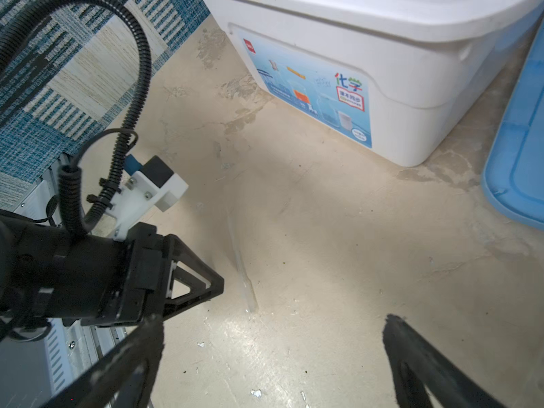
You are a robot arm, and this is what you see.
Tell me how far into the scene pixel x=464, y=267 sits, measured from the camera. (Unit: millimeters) Maybe 202 mm.
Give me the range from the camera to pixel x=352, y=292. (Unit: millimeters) It's 228 mm away.
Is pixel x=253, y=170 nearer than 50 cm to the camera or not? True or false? True.
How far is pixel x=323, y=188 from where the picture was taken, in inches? That's 11.0 in.
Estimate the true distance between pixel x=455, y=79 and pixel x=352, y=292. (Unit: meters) Around 0.181 m, point to point.
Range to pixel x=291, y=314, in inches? 9.5 in, roughly.
